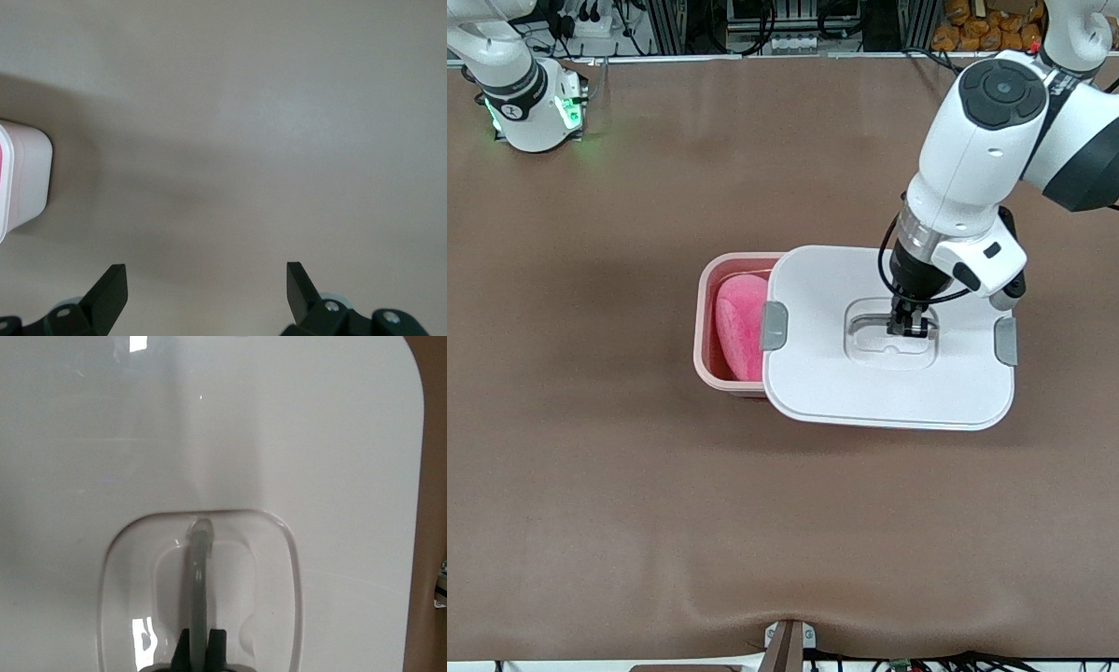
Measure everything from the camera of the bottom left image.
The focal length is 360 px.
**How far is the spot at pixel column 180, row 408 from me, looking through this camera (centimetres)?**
15.0 cm

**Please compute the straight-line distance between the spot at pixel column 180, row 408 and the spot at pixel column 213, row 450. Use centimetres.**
2.2 cm

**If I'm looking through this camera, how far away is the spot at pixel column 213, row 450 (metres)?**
0.155 m

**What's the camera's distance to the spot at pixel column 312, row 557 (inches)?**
6.8 in

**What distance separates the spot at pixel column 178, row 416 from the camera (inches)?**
5.9 in

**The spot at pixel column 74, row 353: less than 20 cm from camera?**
yes

